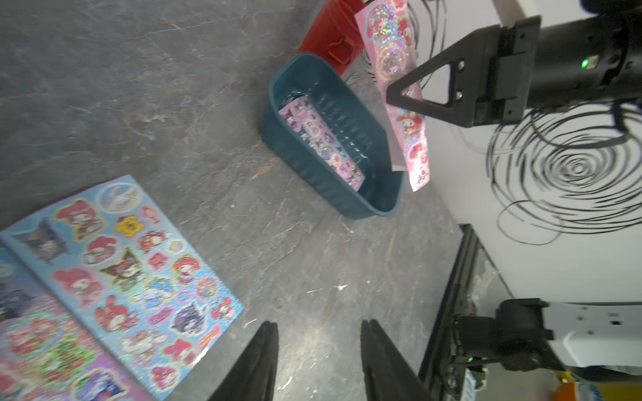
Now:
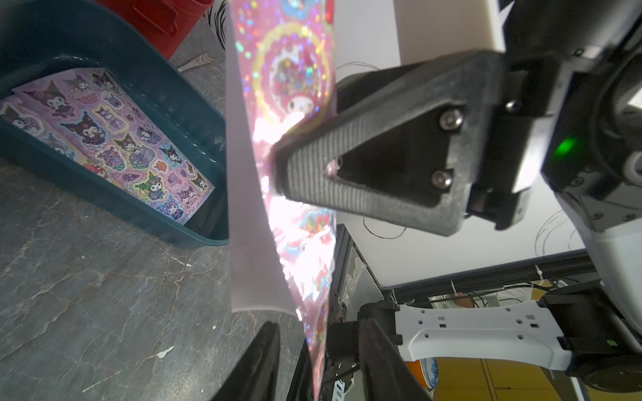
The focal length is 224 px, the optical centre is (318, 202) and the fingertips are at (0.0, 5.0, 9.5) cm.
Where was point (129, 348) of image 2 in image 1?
[325, 276]
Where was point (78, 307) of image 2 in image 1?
[302, 242]
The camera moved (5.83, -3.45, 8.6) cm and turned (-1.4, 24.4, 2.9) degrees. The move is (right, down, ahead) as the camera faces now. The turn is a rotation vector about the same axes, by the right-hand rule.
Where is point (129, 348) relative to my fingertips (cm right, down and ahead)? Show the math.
In image 1: (325, 276)
Lens distortion: small
Without the rotation = (325, 276) rotated by (1.4, -24.4, -2.9) degrees = (229, 278)
Disparity in x = 229 - 129 = 100 px
Pixels from centre = 229 - 318 = -89 px
Depth = (focal length * move right - pixels from centre * move ahead) / disparity = (224 * 5.83 - (-89) * 8.6) / 100 = (1305.92 - (-765.4)) / 100 = 2071.32 / 100 = 20.7 cm
Right of the camera ~ -17.5 cm
Down from the camera ~ 12.6 cm
From the fingertips = (right, down, depth) - fingertips = (-17.5, 12.6, 20.7) - (0.0, 5.0, 9.5) = (-17.5, 7.6, 11.2) cm
Is that point where the fingertips would close? no
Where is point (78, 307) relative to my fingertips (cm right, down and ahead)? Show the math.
In image 1: (302, 242)
Lens distortion: small
Without the rotation = (302, 242) rotated by (1.4, -24.4, -2.9) degrees = (199, 245)
Disparity in x = 199 - 78 = 121 px
Pixels from centre = 199 - 318 = -119 px
Depth = (focal length * move right - pixels from centre * move ahead) / disparity = (224 * 5.83 - (-119) * 8.6) / 121 = (1305.92 - (-1023.4)) / 121 = 2329.32 / 121 = 19.3 cm
Right of the camera ~ -20.8 cm
Down from the camera ~ 8.5 cm
From the fingertips = (right, down, depth) - fingertips = (-20.8, 8.5, 19.3) - (0.0, 5.0, 9.5) = (-20.8, 3.5, 9.8) cm
Is that point where the fingertips would close? no
